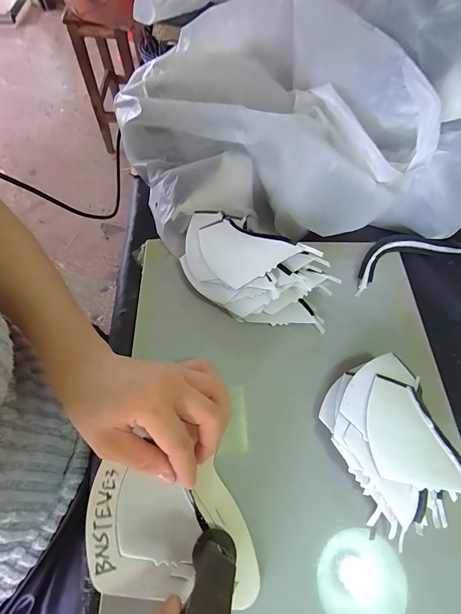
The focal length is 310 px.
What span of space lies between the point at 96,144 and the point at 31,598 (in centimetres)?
167.0

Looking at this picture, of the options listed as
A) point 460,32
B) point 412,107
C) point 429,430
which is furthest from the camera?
point 412,107

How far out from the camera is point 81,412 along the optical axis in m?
0.217

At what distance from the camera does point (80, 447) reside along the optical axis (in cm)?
31.2

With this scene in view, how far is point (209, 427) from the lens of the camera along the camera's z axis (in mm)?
217

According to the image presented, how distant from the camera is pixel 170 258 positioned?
0.340 metres

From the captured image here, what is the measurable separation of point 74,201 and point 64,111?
645 millimetres

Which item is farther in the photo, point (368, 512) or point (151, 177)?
point (151, 177)

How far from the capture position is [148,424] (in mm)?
201

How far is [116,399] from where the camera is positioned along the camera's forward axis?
0.206 metres

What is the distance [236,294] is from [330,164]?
147 mm

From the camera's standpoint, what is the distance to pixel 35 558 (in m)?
0.278

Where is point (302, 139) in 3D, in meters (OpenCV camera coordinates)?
(0.064, -0.147, 0.277)

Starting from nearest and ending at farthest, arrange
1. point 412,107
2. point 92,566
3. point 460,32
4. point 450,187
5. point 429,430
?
point 92,566
point 429,430
point 460,32
point 412,107
point 450,187

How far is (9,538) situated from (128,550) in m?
0.103

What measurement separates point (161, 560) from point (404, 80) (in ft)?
1.396

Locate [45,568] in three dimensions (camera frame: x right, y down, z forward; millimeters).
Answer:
(-176, 251, 283)

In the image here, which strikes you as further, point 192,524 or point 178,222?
point 178,222

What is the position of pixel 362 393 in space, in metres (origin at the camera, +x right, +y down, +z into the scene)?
(0.107, 0.071, 0.241)

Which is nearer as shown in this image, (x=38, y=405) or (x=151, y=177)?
(x=38, y=405)

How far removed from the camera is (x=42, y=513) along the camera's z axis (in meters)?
0.269

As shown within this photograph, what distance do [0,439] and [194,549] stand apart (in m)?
0.160

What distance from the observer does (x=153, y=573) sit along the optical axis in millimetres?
202
